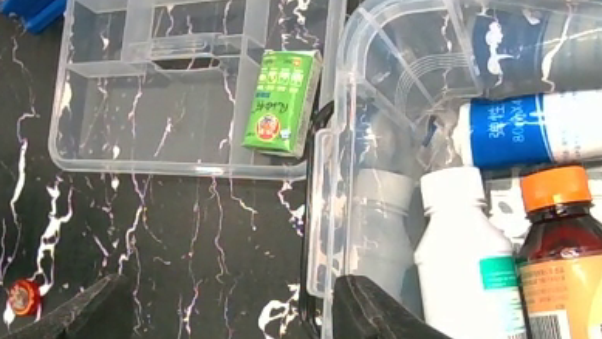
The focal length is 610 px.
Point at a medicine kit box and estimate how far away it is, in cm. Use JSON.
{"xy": [344, 89], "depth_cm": 22.6}
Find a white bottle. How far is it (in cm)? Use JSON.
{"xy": [465, 257], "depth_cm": 27.2}
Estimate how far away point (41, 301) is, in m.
0.440
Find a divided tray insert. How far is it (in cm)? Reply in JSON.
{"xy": [101, 73], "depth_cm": 43.0}
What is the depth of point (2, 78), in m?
0.482
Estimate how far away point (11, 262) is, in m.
0.457
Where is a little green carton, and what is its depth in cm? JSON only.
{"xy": [280, 101], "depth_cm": 34.2}
